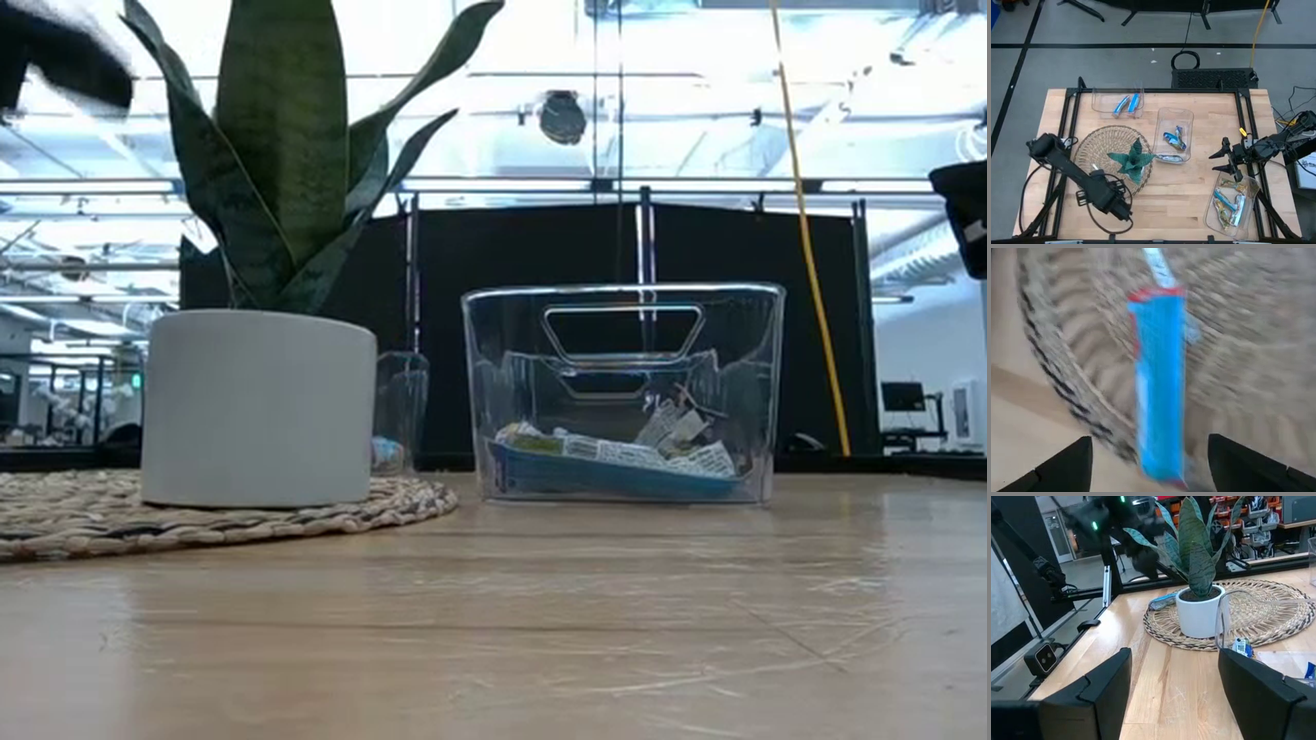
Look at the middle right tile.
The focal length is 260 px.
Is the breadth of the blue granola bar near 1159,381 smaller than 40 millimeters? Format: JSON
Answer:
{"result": true}
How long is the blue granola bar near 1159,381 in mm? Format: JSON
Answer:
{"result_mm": 127}
